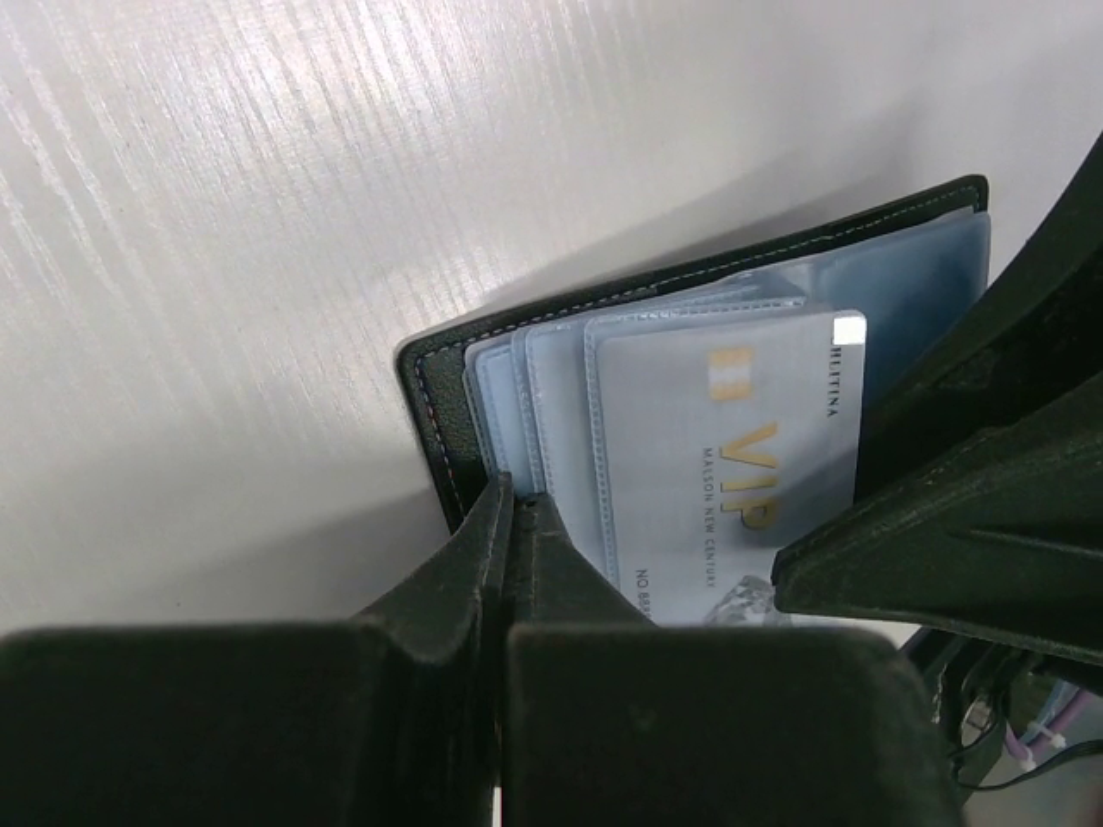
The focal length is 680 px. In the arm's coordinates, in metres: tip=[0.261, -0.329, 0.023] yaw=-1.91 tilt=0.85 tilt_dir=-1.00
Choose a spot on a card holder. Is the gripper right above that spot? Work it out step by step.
Card holder: pixel (431, 360)
Going straight down, the gripper lands at: (509, 497)
Offset right in the image: about -0.018 m
Offset up in the image: about 0.033 m
Image right, in the arm's axes = (cos(yaw), sin(yaw)) = (cos(-1.91), sin(-1.91)) = (-0.333, -0.943)
Image up, in the arm's axes = (-sin(yaw), cos(yaw)) = (0.943, -0.333)
Move = offset right * image right + offset up * image up = -0.018 * (-0.333, -0.943) + 0.033 * (0.943, -0.333) = (0.037, 0.006) m
New position = tip + move = (0.261, -0.329) + (0.037, 0.006) = (0.298, -0.323) m
Distance to move = sqrt(0.037^2 + 0.006^2) = 0.037 m
Lined up (within 0.02 m)? 0.037 >= 0.02, so no
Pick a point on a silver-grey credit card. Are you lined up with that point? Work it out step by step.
Silver-grey credit card: pixel (729, 421)
Going straight down, the gripper lands at: (509, 497)
Offset right in the image: about 0.033 m
Offset up in the image: about 0.020 m
Image right, in the arm's axes = (cos(yaw), sin(yaw)) = (cos(-1.91), sin(-1.91)) = (-0.333, -0.943)
Image up, in the arm's axes = (-sin(yaw), cos(yaw)) = (0.943, -0.333)
Move = offset right * image right + offset up * image up = 0.033 * (-0.333, -0.943) + 0.020 * (0.943, -0.333) = (0.008, -0.038) m
New position = tip + move = (0.261, -0.329) + (0.008, -0.038) = (0.269, -0.367) m
Distance to move = sqrt(0.008^2 + (-0.038)^2) = 0.039 m
Lined up (within 0.02 m)? 0.039 >= 0.02, so no
